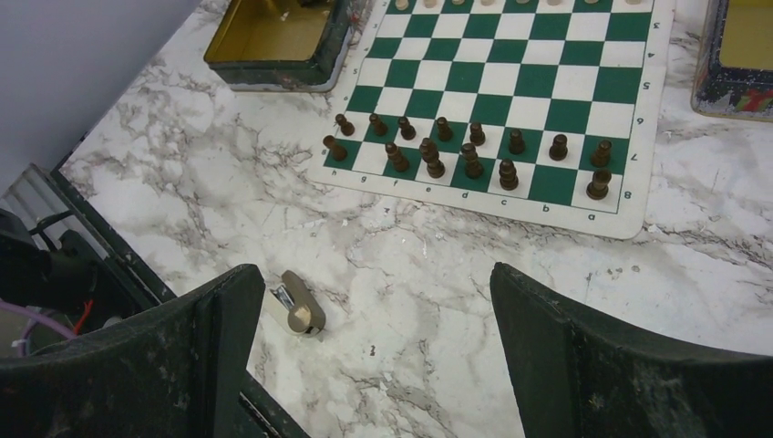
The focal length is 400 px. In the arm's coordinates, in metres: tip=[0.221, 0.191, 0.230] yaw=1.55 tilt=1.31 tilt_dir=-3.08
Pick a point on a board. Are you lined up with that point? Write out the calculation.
Board: at (543, 68)
Spot straight below the gripper: (459, 343)
Gap right in the picture ≈ 0.110 m
Gap up in the picture ≈ 0.265 m
Picture right, in the arm's axes = (cos(yaw), sin(yaw)) = (cos(1.55), sin(1.55)) = (0.021, 1.000)
Picture up, in the arm's axes = (-sin(yaw), cos(yaw)) = (-1.000, 0.021)
Move = gap right × picture right + gap up × picture up = 0.110 × (0.021, 1.000) + 0.265 × (-1.000, 0.021) = (-0.263, 0.116) m
Target = tip + move = (0.221, 0.191) + (-0.263, 0.116) = (-0.042, 0.307) m
Length of the move = √((-0.263)² + 0.116²) = 0.287 m
Lined up (within 0.02 m)? 0.287 ≥ 0.02, so no
